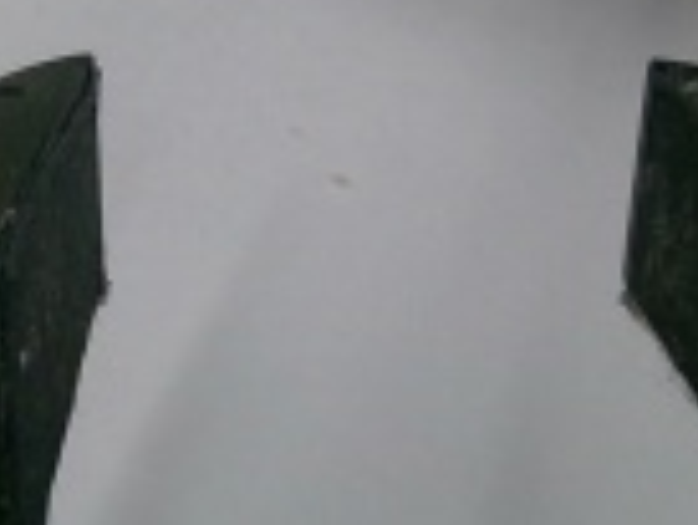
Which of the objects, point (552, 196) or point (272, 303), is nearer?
point (272, 303)

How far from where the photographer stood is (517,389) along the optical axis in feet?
0.694

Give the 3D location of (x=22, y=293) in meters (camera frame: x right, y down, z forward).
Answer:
(-0.023, 0.002, 0.077)

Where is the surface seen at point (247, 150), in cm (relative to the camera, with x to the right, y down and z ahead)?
(-2.0, -2.2, 21.3)

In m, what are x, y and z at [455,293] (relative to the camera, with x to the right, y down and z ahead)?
(0.020, 0.005, 0.215)

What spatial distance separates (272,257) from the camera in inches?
8.10

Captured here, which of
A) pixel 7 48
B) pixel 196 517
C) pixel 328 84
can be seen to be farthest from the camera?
pixel 328 84

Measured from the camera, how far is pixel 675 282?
9.9 cm

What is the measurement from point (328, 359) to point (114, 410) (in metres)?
0.039

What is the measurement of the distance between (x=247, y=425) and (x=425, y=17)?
0.328 feet

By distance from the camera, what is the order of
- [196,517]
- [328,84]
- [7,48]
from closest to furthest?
[196,517], [7,48], [328,84]

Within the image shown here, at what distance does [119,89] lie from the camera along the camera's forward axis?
0.686 ft

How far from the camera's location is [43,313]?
0.276 ft

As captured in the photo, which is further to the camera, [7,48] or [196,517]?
[7,48]

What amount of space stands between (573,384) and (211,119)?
85 millimetres

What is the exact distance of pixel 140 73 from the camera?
21.2 cm

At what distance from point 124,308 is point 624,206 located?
107mm

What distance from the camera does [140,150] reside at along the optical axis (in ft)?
0.674

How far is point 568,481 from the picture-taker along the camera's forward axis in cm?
20.8

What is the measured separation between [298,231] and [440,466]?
49 mm

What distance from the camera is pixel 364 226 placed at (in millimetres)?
214

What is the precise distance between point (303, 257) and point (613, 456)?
0.068 meters
